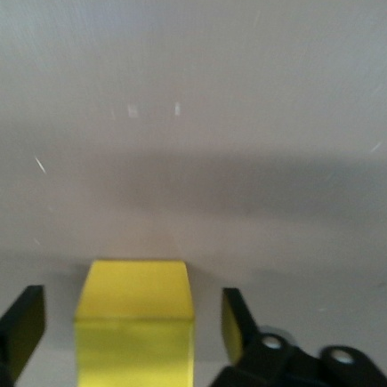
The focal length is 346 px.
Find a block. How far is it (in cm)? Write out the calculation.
Location: (134, 334)
Edge pixels: (74, 324), (194, 324)
Size in the image = 194 - 74 = 120 px
Physical size ~ 4.8 cm
Depth = focal length * physical size / size in the image = 346 * 4.8 / 120 = 13.8 cm
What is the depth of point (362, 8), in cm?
15.8
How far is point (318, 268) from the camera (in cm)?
18.7
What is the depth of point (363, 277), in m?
0.187
